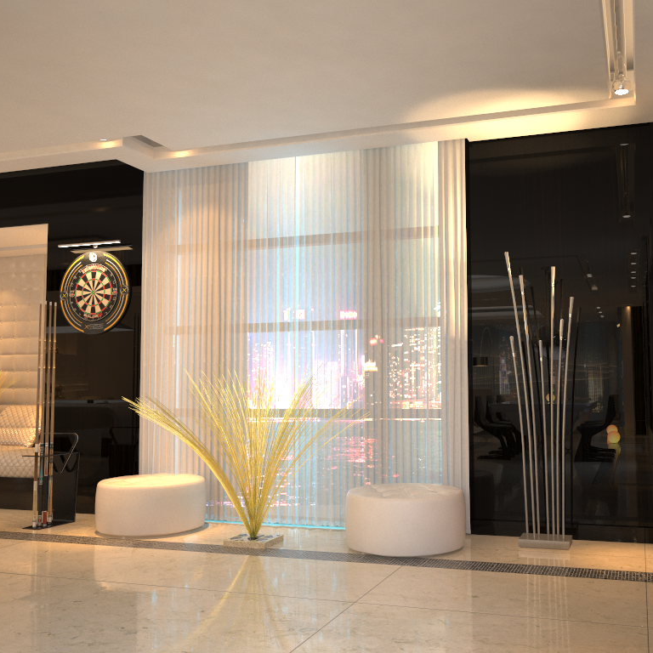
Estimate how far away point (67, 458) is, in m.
5.507
